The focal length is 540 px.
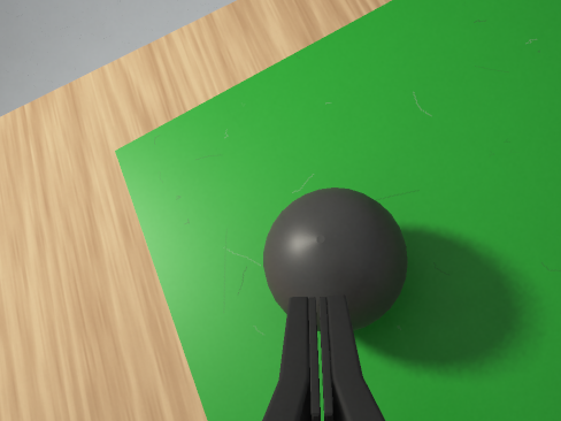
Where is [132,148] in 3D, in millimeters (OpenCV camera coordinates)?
(-77, -32, 287)

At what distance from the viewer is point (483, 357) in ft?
0.68

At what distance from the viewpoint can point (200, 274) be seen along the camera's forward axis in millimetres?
252

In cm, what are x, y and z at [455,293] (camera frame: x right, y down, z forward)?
(7.2, 3.4, 21.8)

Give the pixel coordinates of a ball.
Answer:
[337, 253]

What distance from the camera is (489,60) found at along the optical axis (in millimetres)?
248

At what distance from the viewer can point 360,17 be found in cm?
27.6

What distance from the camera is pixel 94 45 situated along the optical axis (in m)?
1.30

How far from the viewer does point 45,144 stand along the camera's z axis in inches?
11.99

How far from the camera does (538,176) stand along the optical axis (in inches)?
8.83

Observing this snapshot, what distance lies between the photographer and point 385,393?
21.4 centimetres
